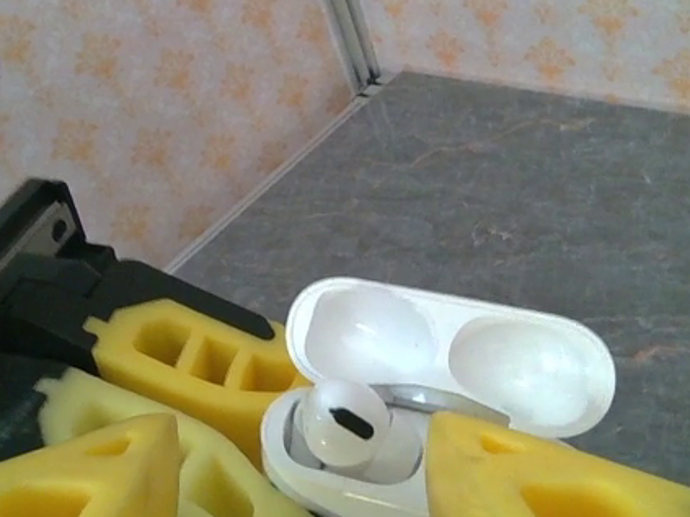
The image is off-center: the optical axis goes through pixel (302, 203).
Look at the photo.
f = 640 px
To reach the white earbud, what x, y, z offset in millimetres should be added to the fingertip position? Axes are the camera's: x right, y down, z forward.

(11, 5, 14)

